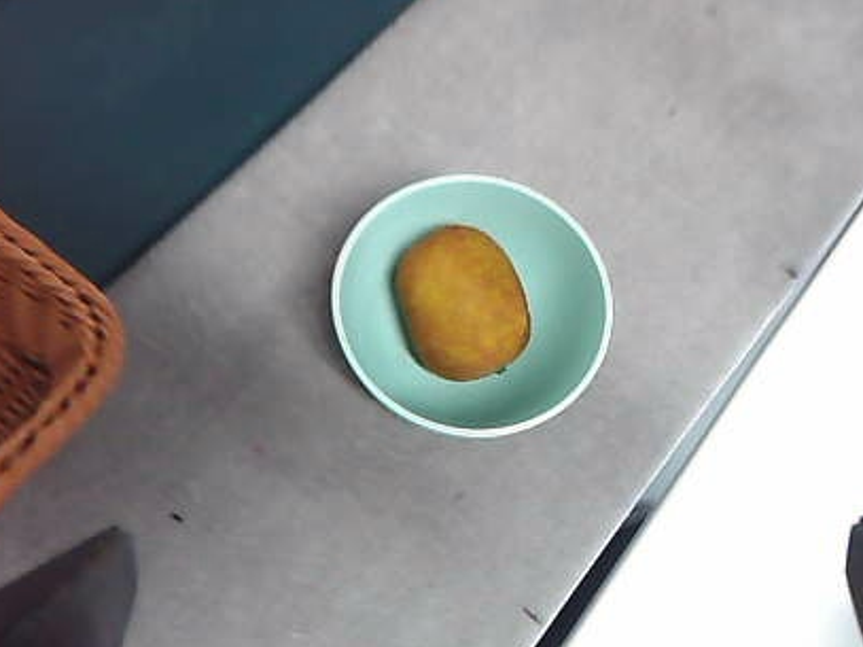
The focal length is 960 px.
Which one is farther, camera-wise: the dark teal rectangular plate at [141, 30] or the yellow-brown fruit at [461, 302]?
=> The dark teal rectangular plate.
